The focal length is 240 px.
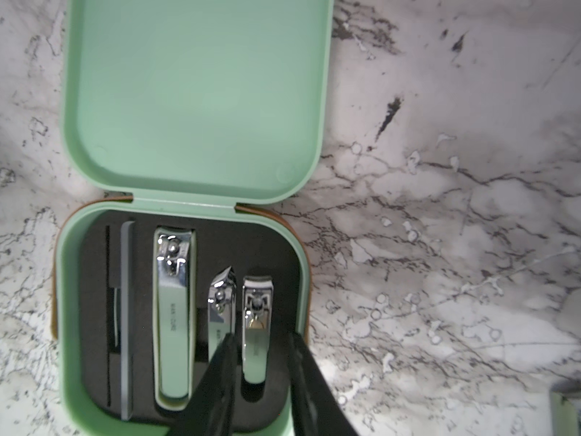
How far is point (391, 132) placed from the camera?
0.388ft

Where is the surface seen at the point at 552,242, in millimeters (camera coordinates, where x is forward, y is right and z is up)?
(133, 125, -11)

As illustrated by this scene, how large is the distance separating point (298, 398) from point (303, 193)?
7.5 cm

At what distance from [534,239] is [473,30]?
0.10m

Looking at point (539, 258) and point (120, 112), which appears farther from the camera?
point (539, 258)

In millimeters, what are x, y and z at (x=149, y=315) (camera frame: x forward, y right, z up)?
(105, -64, -41)

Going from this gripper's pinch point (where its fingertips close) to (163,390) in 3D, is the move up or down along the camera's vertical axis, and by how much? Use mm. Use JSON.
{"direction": "down", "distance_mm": 28}

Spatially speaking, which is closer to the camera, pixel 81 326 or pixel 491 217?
pixel 81 326

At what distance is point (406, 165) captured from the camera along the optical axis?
12.1 centimetres

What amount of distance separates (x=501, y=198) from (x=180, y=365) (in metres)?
0.17

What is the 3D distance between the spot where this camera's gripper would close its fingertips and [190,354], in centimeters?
4.0

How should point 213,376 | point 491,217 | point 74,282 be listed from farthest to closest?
point 491,217
point 74,282
point 213,376

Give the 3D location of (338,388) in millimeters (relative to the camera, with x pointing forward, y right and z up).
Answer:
(133, 24, -83)

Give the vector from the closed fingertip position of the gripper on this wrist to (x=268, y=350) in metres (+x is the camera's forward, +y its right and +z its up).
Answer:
(0.016, -0.001, -0.008)

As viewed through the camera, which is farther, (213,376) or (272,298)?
(272,298)

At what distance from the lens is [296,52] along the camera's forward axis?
0.11 m

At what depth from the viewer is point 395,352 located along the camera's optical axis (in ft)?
0.44

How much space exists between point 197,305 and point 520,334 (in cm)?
16.0

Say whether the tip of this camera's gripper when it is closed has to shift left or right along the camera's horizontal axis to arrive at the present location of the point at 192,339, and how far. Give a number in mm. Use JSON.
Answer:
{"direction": "left", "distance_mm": 35}

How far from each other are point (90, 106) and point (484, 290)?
20.6 cm

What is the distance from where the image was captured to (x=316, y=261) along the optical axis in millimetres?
123

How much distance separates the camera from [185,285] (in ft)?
0.34

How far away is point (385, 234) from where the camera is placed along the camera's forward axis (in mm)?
124

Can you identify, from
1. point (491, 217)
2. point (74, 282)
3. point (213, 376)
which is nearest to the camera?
point (213, 376)

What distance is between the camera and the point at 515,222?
0.425ft

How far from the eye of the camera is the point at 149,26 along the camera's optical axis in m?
0.10

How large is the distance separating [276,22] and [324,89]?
0.115ft
